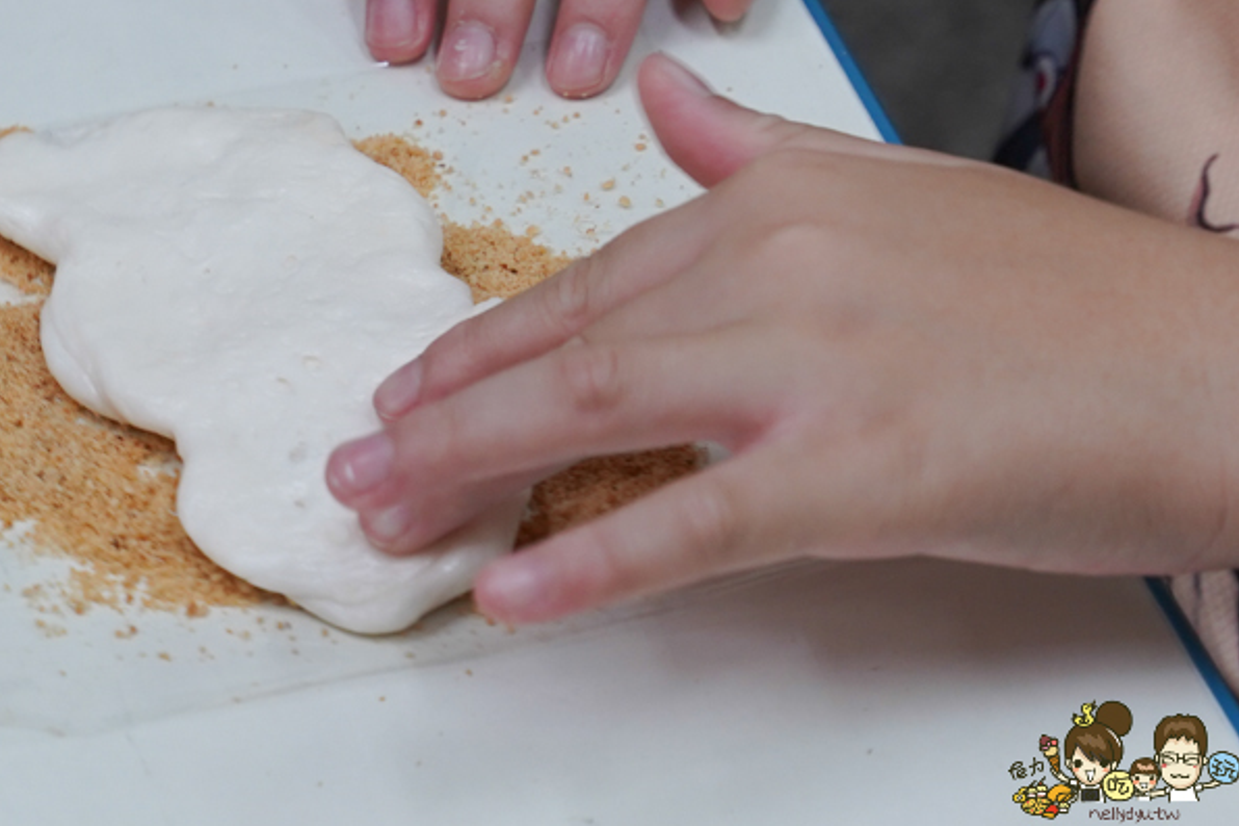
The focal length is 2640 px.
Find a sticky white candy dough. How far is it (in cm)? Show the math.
Position in the image: (246, 327)
Edge pixels: (104, 123), (433, 606)
Size in the image = √((433 - 104)² + (606 - 123)²) = 584 px
Physical size ≈ 10.5 cm
Depth = focal length · physical size / size in the image = 2640 · 10.5 / 584 = 47.5 cm
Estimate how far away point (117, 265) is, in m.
0.48
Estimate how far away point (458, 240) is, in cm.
49.8
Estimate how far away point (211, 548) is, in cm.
44.7
